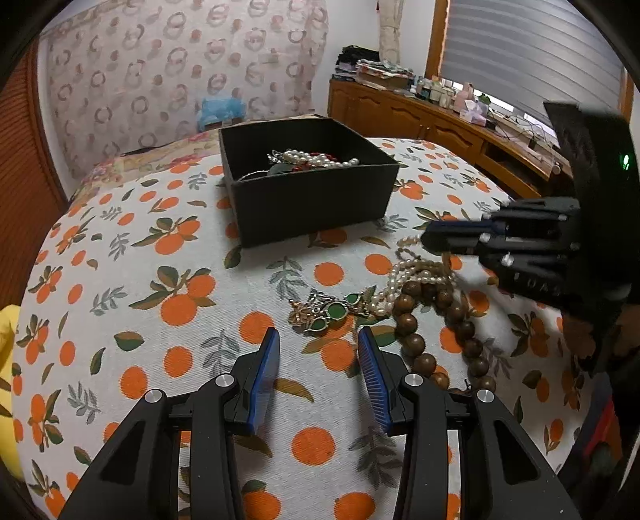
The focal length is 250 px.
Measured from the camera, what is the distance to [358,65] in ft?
4.425

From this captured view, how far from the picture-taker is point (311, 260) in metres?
0.176

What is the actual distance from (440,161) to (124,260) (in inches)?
17.28

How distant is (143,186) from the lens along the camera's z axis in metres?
0.227

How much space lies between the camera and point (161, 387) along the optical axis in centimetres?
10.6

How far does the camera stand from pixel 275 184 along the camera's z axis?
144 mm

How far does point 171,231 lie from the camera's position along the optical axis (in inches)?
7.22

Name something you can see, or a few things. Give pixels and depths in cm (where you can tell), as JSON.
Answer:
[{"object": "brown wooden bead strand", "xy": [440, 332]}, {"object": "pearl strand", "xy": [320, 158]}, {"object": "orange-print cloth", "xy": [160, 280], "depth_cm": 15.1}, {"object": "black box", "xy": [308, 200], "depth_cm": 16.5}]

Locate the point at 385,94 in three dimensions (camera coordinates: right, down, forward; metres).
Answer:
(0.456, -1.227, 1.330)

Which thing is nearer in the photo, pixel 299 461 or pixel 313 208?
pixel 299 461

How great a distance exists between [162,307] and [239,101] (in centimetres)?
205.1

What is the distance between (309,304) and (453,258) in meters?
0.134

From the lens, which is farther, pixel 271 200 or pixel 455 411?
pixel 271 200

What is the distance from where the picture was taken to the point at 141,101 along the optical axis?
1117 mm

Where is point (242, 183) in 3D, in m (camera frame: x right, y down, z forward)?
(-0.046, -0.053, 0.134)

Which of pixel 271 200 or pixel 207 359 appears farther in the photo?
pixel 271 200

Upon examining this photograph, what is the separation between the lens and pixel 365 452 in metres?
0.098
